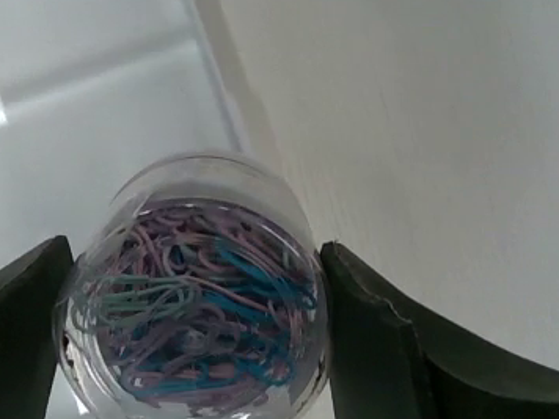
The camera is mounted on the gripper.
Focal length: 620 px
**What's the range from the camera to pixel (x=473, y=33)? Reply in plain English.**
Pixel (x=473, y=33) has a depth from the camera of 13.0 in.

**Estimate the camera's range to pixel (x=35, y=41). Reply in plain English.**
In camera coordinates, pixel (x=35, y=41) has a depth of 12.1 in.

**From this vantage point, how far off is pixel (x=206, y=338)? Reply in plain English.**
Along the camera's viewing axis, pixel (x=206, y=338) is 5.0 in out.

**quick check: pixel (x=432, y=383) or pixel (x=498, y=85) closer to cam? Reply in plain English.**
Between pixel (x=432, y=383) and pixel (x=498, y=85), the lens is nearest to pixel (x=432, y=383).

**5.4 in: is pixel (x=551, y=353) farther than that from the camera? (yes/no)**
Yes

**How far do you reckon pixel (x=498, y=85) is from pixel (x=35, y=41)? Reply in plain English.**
A straight line from pixel (x=498, y=85) to pixel (x=35, y=41) would be 9.6 in long.

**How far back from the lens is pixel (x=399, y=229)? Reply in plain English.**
Pixel (x=399, y=229) lies at roughly 12.8 in from the camera.

